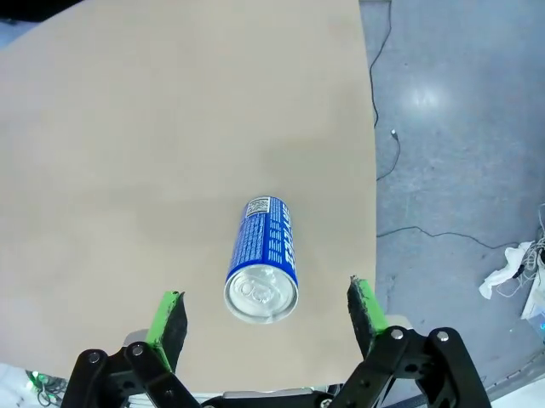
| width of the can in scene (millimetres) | 47 |
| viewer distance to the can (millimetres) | 203 |
